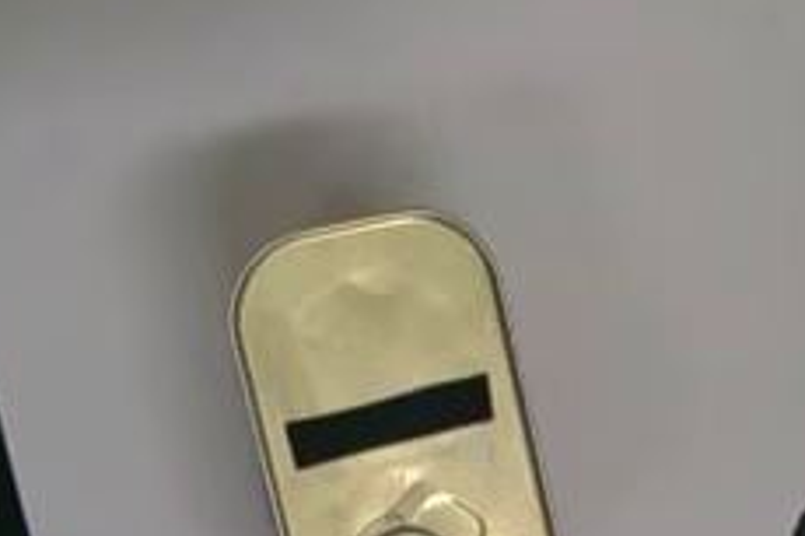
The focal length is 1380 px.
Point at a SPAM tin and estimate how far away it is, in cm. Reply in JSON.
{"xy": [407, 467], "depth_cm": 28.3}
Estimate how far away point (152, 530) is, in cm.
31.9
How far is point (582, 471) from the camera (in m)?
0.338
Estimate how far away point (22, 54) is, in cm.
31.0
